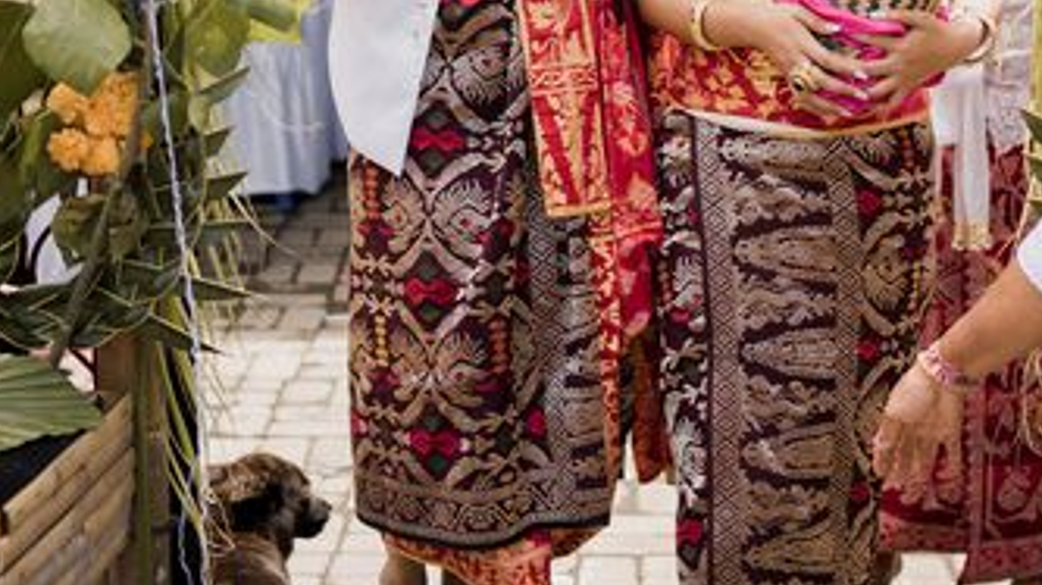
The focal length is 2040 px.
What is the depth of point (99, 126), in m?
2.729
